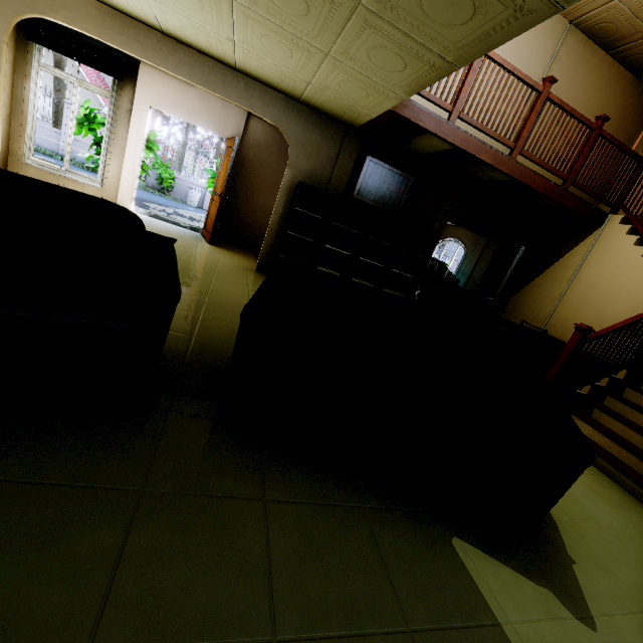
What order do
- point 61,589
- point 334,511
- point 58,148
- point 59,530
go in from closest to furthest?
point 61,589 → point 59,530 → point 334,511 → point 58,148

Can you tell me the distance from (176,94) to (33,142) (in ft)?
9.43

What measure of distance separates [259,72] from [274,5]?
187 cm

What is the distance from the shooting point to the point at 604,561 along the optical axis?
1.87 metres

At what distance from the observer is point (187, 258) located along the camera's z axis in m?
4.91

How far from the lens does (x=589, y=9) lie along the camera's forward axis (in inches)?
206

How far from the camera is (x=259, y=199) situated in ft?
24.4

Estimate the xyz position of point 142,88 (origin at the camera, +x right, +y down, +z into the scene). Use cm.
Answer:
(-347, -450, 622)

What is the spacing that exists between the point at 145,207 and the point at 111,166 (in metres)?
4.32

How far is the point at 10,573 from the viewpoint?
0.91 m

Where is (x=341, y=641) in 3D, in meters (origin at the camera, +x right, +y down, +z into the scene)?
(0.06, 1.04, 1.04)

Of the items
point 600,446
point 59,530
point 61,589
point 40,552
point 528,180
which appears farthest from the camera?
point 528,180

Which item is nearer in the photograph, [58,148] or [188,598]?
[188,598]

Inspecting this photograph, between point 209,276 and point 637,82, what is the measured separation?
29.1 ft

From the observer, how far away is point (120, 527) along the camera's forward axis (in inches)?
44.2

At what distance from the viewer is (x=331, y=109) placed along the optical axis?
4.90 m

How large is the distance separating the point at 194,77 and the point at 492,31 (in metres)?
4.22

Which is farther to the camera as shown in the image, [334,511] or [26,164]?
[26,164]

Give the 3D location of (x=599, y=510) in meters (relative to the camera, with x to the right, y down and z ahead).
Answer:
(2.05, 1.39, 2.37)

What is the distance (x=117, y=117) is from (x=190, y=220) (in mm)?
5286

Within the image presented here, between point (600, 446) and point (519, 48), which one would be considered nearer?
point (600, 446)

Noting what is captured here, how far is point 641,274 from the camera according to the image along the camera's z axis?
4801 mm

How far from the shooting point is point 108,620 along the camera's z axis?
89 centimetres
